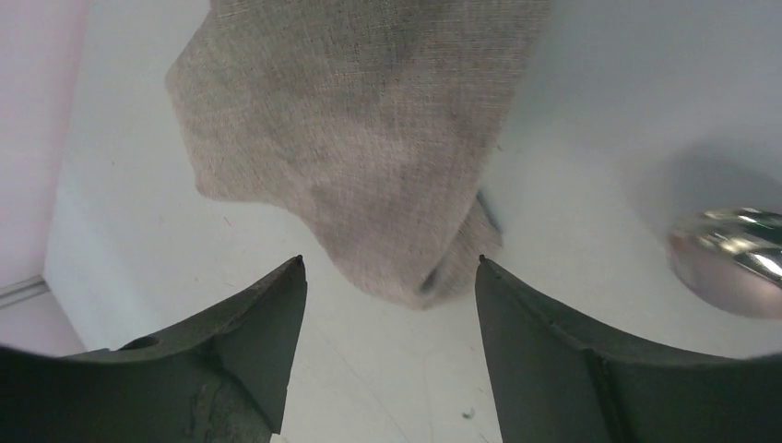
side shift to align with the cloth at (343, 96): left by 0.022 m
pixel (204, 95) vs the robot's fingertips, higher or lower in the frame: higher
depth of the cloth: 0.189 m
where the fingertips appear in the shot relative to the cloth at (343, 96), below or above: below
